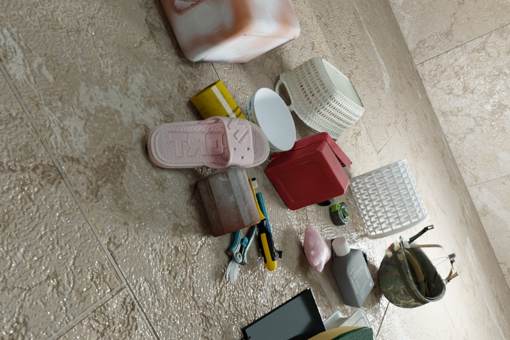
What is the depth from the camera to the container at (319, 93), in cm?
121.3
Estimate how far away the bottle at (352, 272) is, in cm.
107.9
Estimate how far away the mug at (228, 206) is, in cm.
80.4
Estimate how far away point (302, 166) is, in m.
0.942
